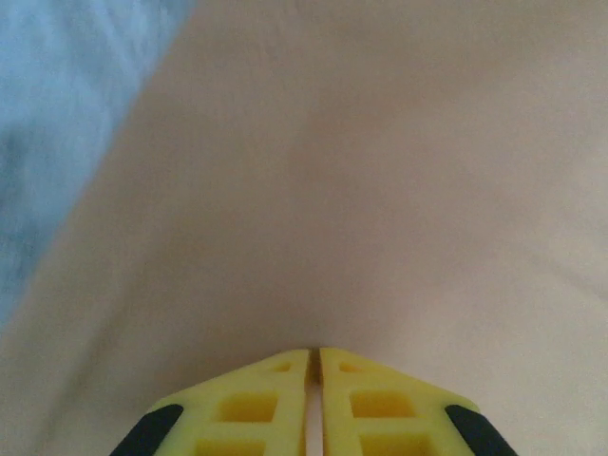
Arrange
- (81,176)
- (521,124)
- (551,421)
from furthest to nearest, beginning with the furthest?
(551,421) → (521,124) → (81,176)

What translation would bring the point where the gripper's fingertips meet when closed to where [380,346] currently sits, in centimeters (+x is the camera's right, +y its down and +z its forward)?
(1.7, -0.4, 0.4)

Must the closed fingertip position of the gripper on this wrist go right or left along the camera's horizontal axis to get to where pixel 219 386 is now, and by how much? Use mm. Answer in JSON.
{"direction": "left", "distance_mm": 18}

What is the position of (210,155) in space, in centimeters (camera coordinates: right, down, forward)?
(-2.1, -1.6, 7.9)

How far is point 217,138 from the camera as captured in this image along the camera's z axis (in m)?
0.079

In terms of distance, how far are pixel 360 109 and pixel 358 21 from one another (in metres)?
0.019

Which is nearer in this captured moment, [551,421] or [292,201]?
[292,201]

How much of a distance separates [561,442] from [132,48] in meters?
0.163

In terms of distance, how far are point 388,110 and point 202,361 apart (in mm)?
73

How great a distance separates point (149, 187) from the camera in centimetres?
7.7

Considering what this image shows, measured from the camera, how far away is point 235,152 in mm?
80

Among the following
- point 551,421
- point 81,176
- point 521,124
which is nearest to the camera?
point 81,176

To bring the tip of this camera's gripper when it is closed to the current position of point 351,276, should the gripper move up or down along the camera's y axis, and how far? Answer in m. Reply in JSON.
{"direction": "up", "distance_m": 0.023}

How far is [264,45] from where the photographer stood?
3.04 inches

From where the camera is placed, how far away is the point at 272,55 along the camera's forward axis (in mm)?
78

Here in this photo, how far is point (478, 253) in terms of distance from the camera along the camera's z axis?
0.099 metres

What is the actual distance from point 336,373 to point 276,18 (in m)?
0.074

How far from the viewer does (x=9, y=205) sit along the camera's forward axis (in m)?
0.072

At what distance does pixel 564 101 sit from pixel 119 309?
120 millimetres

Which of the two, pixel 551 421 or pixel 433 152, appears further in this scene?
pixel 551 421

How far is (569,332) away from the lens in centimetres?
11.2

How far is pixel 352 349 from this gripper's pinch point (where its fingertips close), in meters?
0.011

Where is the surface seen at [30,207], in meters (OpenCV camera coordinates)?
(-0.055, -0.004, 0.073)

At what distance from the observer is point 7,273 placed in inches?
2.93

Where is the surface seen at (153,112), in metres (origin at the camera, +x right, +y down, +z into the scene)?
(-0.031, -0.023, 0.075)

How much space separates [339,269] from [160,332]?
44 mm
